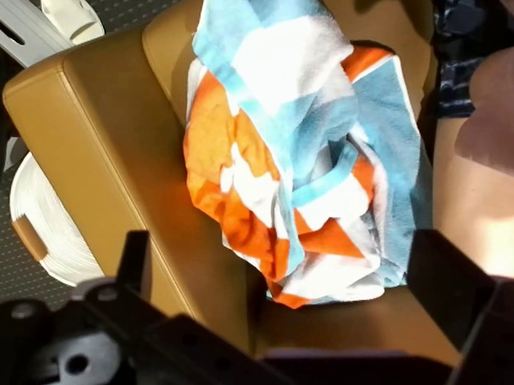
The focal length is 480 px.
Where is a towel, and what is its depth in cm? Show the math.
Position in the image: (296, 150)
Endpoints: (184, 148), (415, 123)
Size in the image = sqrt((415 - 184)**2 + (148 - 123)**2) = 232 px
True size ~ 32.9 cm
Distance = focal length * true size / size in the image = 480 * 32.9 / 232 = 68.1 cm
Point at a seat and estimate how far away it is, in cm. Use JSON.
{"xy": [348, 327], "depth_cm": 73.5}
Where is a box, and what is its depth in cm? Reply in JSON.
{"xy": [14, 17], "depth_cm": 112.4}
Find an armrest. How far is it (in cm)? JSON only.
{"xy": [100, 124], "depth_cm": 57.7}
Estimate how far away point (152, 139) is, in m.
0.698
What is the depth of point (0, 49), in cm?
103.0
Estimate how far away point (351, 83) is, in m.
0.658
